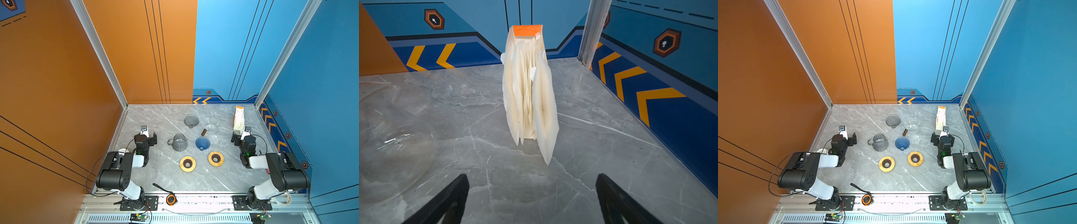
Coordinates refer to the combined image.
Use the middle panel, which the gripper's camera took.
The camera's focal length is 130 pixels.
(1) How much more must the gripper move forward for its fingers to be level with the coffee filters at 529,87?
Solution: around 10 cm
